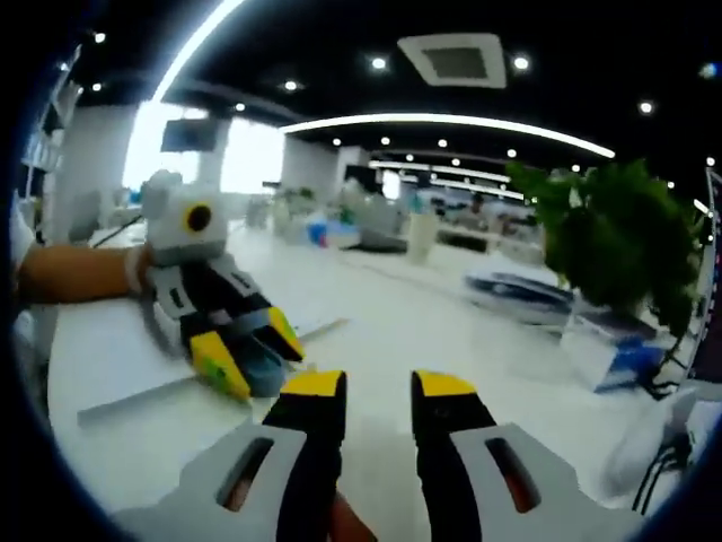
### Depth of the punch at pixel [262, 364] from the viewer? Use cm. Reply in plain English.
12.9 cm from the camera.

### How far back from the lens is pixel [253, 232]? Use cm. Reply in plain English.
Roughly 71.6 cm from the viewpoint.

### Estimate the distance between the camera and pixel [395, 290]. Use cm. Reply in plain English.
I'd say 37.1 cm.

### Next: pixel [425, 269] or pixel [237, 123], which is closer to the camera? Reply in plain English.
Pixel [425, 269], by the look of it.

### Distance of pixel [441, 370] relative to pixel [395, 290]? Use cm. Reply in plain English.
Approximately 19.5 cm.

### Along the viewing direction, how far away is pixel [437, 88]? Use cm. Reply in plain English.
271.6 cm or so.

